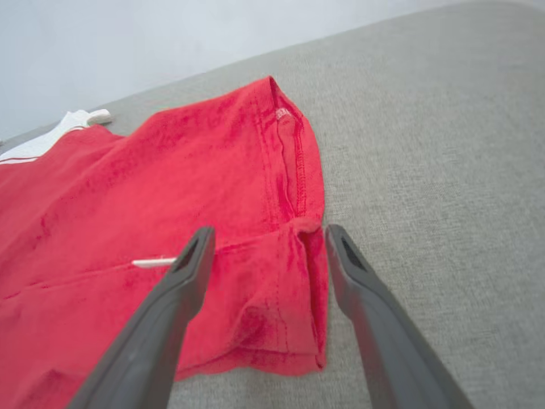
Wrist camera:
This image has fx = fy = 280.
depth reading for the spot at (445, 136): 177 millimetres
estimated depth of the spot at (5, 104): 658 millimetres
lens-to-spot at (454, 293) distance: 119 millimetres
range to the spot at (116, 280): 167 millimetres
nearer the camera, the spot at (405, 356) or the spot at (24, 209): The spot at (405, 356)
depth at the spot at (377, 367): 63 millimetres
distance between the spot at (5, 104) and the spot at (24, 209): 623 millimetres
